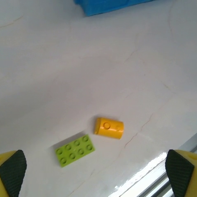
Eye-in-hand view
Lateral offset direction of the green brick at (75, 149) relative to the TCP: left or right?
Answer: Easy: left.
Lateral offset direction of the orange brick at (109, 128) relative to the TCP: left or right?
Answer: Easy: right.
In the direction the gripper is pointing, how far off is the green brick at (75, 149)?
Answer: About 13.9 cm, forward only.
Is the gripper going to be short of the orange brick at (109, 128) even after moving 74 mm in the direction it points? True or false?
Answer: true
